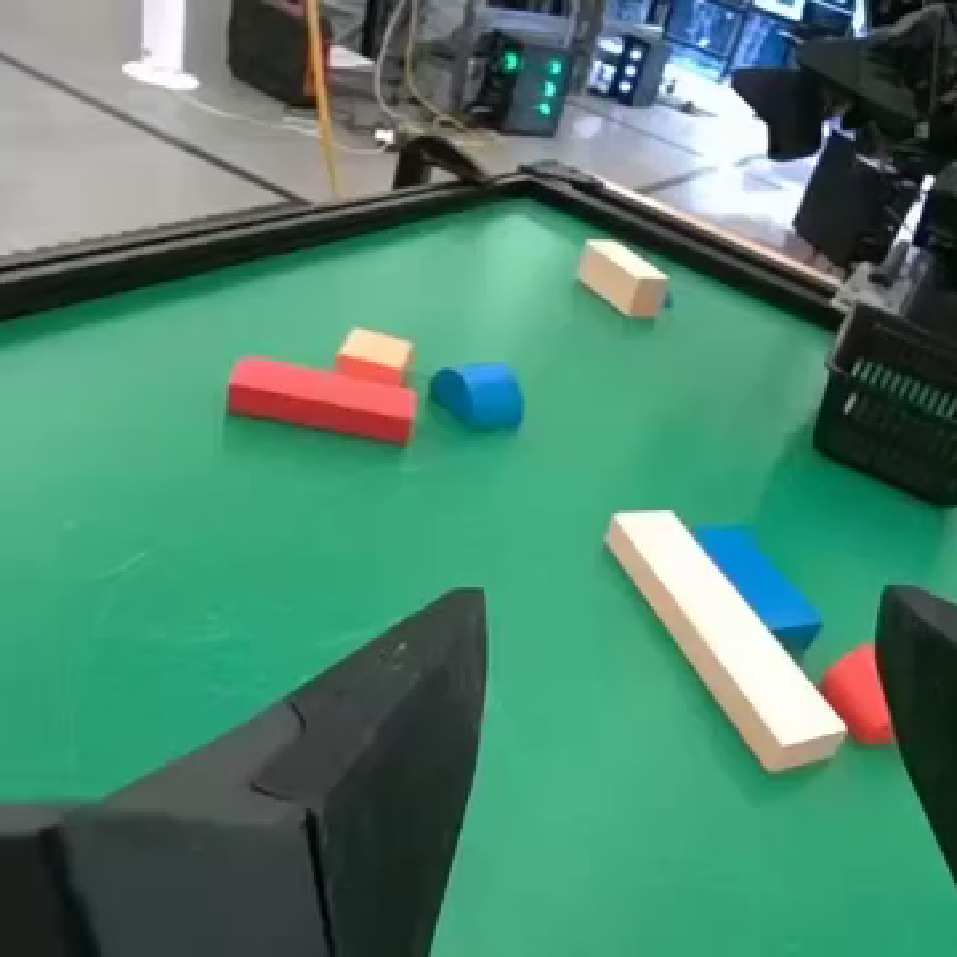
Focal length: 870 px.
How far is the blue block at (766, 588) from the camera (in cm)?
36.3
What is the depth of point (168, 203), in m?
2.80
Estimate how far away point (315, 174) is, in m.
3.44
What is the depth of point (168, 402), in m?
0.35
